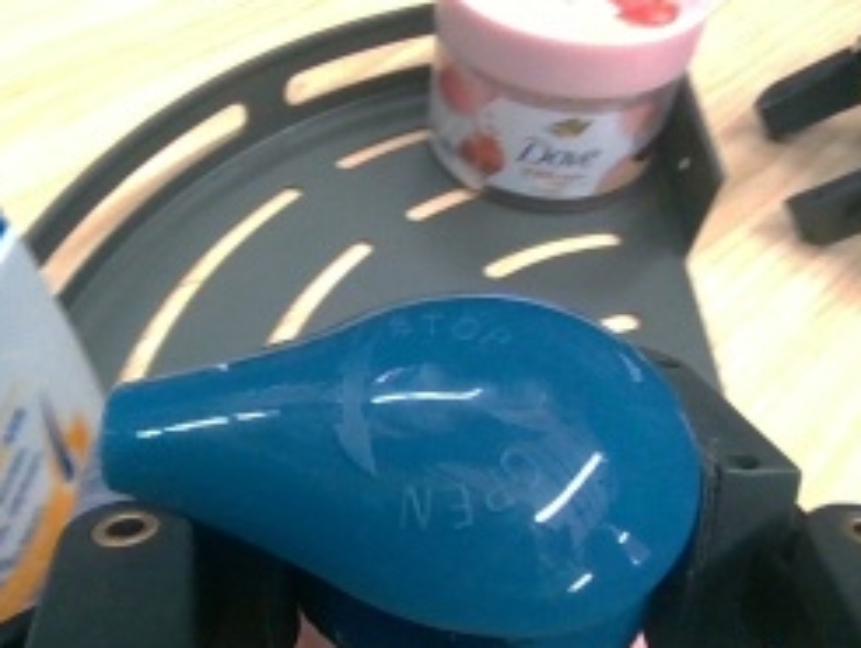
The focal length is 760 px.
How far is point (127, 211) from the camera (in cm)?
28.3
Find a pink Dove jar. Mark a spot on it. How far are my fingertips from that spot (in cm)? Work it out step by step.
Where the fingertips would meet: pixel (450, 429), depth ≈ 11.4 cm
Pink Dove jar: pixel (568, 33), depth ≈ 24.0 cm
Forward = object depth − fingertip depth = 24.0 − 11.4 = 12.6 cm
Right of the fingertips ≈ 4.9 cm
Down from the fingertips ≈ -11.7 cm
Straight-line distance = √(forward² + right² + down²) = √(12.6² + 4.9² + (-11.7)²) = 17.9 cm
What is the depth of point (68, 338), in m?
0.115
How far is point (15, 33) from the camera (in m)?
0.358
